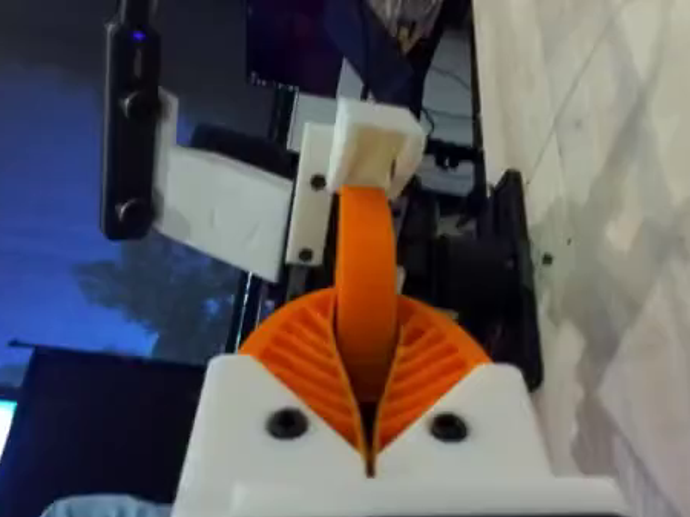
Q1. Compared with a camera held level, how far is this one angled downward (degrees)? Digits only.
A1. 7

